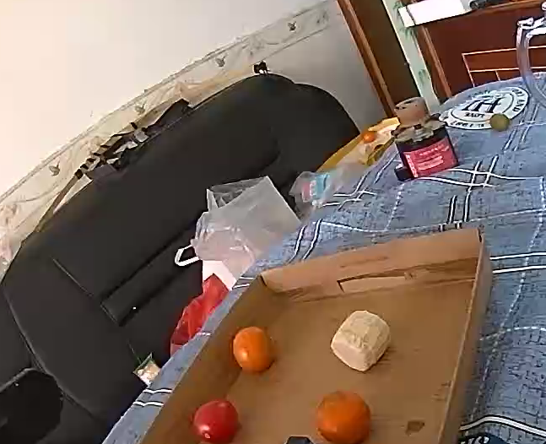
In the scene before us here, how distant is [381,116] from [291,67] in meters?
0.364

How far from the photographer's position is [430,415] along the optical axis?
10.36 inches

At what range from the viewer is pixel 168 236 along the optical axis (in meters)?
1.248

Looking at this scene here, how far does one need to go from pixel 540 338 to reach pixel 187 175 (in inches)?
44.43

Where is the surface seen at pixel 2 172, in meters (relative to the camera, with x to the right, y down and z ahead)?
(-0.757, -0.163, 1.293)

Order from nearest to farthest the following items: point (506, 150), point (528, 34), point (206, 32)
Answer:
point (528, 34) < point (506, 150) < point (206, 32)

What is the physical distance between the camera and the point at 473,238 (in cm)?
33.9

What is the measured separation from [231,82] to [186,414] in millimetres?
1379

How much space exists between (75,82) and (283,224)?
836 millimetres

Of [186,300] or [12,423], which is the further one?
[186,300]

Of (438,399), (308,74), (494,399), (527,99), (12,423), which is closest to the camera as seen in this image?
(12,423)

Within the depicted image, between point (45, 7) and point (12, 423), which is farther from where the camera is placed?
point (45, 7)

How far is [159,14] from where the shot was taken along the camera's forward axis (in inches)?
58.51

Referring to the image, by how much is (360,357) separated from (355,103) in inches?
61.64

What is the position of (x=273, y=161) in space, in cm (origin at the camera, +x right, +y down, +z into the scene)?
(-0.4, -16.2, 140.1)

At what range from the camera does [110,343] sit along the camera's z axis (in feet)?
3.687

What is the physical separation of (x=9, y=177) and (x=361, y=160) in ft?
3.144

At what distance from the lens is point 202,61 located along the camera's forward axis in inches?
61.60

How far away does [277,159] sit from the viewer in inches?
55.33

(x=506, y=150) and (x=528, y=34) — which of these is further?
(x=506, y=150)

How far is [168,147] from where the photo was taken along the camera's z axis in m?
1.336

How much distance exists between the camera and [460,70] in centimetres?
130.0

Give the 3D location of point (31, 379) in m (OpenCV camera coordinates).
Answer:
(-0.074, 0.041, 0.136)
